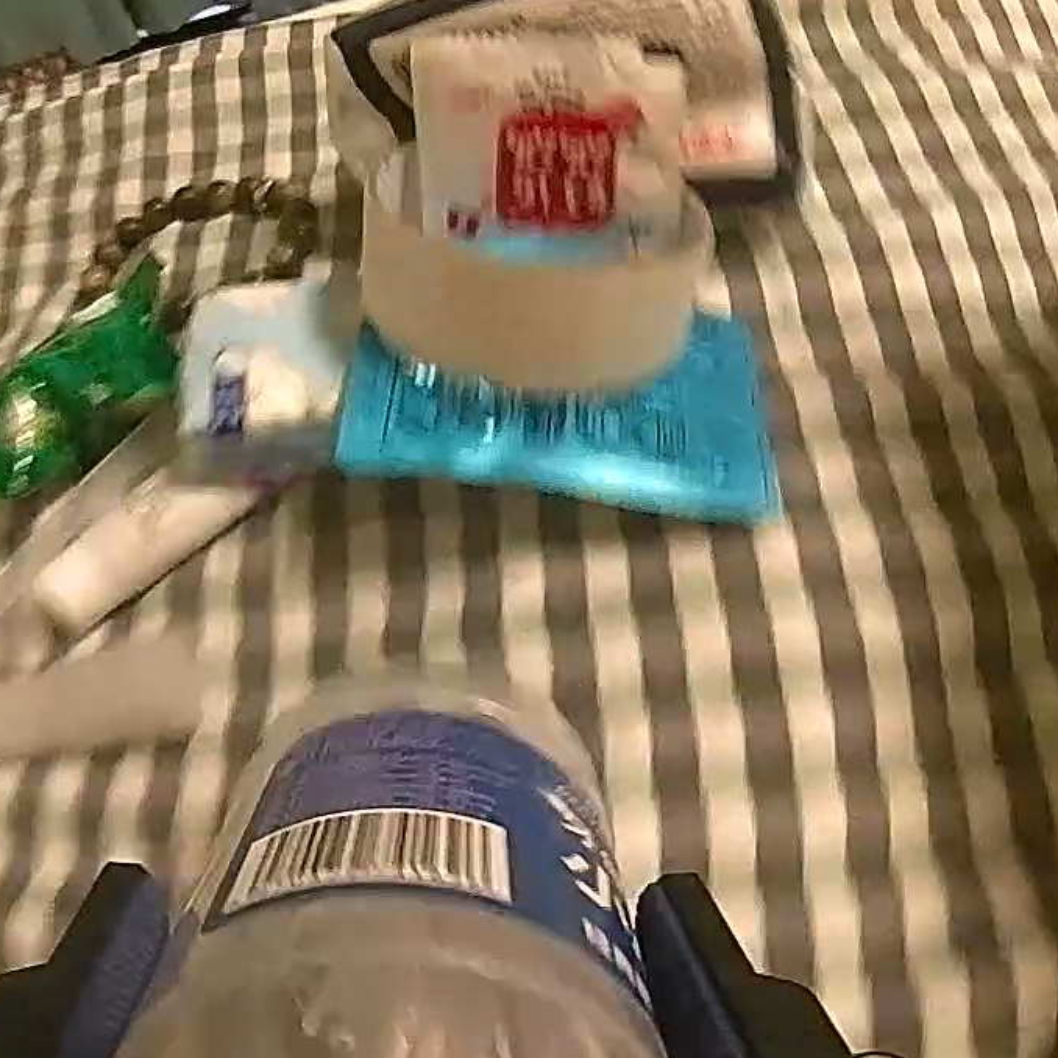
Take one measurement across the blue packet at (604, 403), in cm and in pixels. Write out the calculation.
Real span ≈ 10.1 cm
Edge pixels: (347, 369), (770, 426)
Span in pixels = √((770 - 347)² + (426 - 369)²) = 427 px
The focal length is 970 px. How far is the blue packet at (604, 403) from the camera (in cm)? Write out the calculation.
Depth = focal length · real span / span in pixels = 970 · 10.1 / 427 = 22.9 cm
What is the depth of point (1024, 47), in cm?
24.6
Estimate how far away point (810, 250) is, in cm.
23.5
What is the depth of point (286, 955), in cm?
8.1
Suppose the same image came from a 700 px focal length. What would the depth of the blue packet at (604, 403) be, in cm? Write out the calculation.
Depth = focal length · real span / span in pixels = 700 · 10.1 / 427 = 16.6 cm
